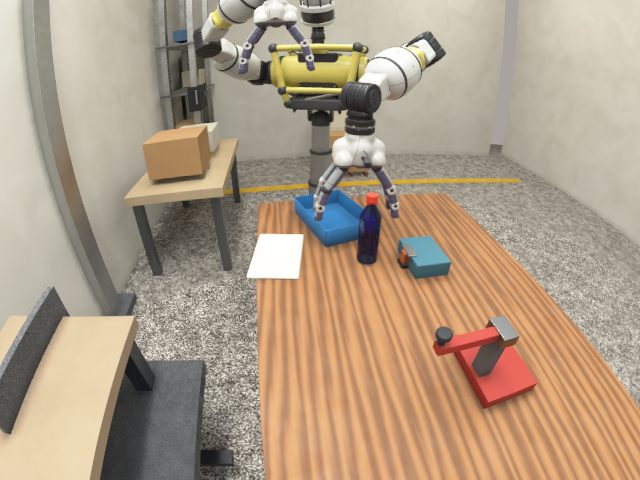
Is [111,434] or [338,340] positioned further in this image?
[111,434]

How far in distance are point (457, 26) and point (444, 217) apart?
3991 mm

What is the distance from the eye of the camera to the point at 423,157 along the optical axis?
4.367 m

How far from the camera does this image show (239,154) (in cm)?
410.4

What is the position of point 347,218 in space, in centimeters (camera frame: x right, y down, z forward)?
(9.6, -7.5, 112.2)

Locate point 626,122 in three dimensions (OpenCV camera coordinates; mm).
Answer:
(3466, -1329, 2313)

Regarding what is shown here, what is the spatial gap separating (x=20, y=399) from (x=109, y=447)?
1.005 feet

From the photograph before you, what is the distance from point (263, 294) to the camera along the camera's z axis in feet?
2.592

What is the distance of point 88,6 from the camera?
1242 mm

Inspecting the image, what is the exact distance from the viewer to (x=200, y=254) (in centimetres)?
230.2

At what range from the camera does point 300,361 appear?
61.8 cm

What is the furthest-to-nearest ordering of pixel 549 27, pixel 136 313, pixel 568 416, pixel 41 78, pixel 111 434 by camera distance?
pixel 549 27, pixel 136 313, pixel 41 78, pixel 111 434, pixel 568 416

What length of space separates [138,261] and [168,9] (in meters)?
2.819

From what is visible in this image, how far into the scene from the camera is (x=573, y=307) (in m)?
1.735

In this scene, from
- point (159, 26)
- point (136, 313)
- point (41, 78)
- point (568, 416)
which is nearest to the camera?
point (568, 416)

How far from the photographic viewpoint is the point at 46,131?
1044mm

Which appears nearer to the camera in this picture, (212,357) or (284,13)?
(284,13)

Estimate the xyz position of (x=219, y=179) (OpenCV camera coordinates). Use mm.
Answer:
(-617, -371, 1900)

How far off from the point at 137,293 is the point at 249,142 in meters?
2.706

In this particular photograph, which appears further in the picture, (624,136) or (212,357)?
(624,136)

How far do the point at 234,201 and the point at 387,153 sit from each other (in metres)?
2.419

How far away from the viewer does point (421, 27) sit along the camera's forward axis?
11.490 ft

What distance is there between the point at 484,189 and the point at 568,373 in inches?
131.03
